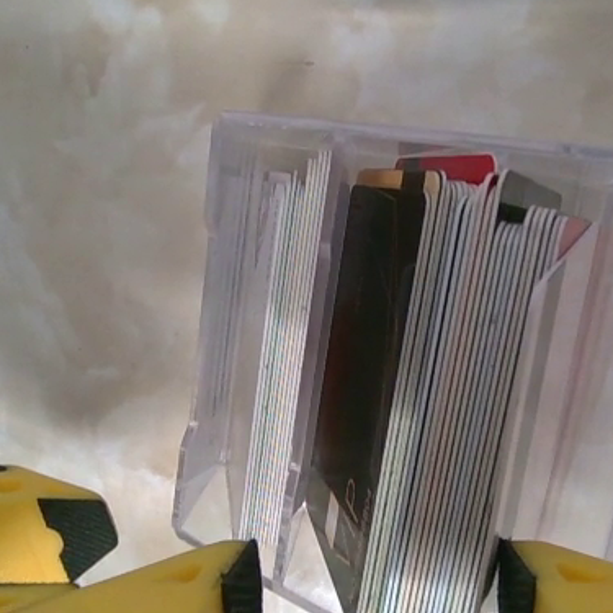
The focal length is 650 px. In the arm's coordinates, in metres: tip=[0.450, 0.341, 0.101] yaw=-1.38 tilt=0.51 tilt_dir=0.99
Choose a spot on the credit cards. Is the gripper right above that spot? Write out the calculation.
Credit cards: at (417, 420)
Where the gripper would land: (385, 565)
Error right in the picture ≈ 0.004 m
Error up in the picture ≈ 0.023 m
Picture right, in the arm's axes = (cos(yaw), sin(yaw)) = (cos(-1.38), sin(-1.38)) = (0.190, -0.982)
Picture up, in the arm's axes = (-sin(yaw), cos(yaw)) = (0.982, 0.190)
Move = error right × picture right + error up × picture up = 0.004 × (0.190, -0.982) + 0.023 × (0.982, 0.190) = (0.023, 0.000) m
Goal = tip + move = (0.450, 0.341) + (0.023, 0.000) = (0.473, 0.341) m
Distance to move = √(0.023² + 0.000²) = 0.023 m
Lined up (within 0.02 m)? 0.023 ≥ 0.02, so no
